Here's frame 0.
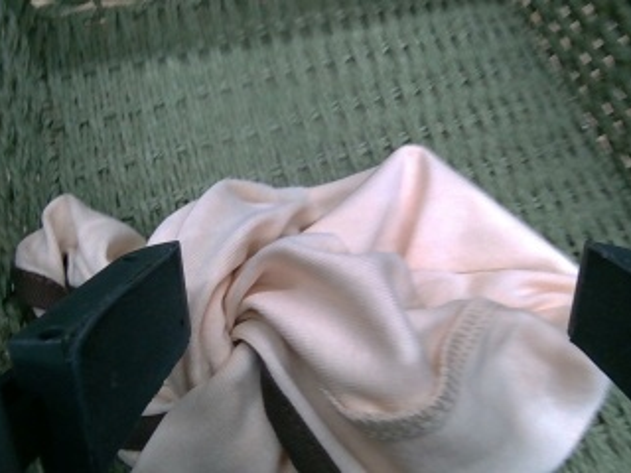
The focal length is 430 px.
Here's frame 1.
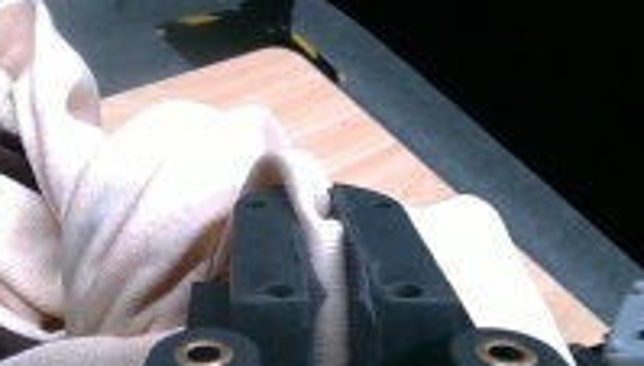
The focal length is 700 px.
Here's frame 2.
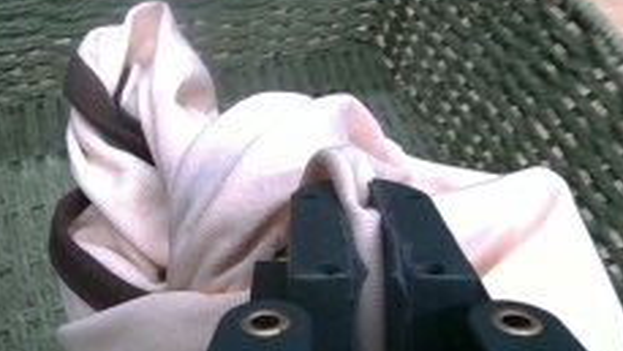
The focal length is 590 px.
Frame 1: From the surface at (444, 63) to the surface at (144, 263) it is 157.6 cm.
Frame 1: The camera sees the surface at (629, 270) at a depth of 151.1 cm.
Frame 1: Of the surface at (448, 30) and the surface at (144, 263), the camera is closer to the surface at (144, 263).
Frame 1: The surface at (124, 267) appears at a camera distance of 12.7 cm.
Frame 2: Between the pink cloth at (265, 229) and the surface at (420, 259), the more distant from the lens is the pink cloth at (265, 229).
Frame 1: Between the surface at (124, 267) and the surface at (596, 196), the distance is 149.4 cm.
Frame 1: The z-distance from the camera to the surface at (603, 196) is 148.7 cm.
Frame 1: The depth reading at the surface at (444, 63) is 164.5 cm.
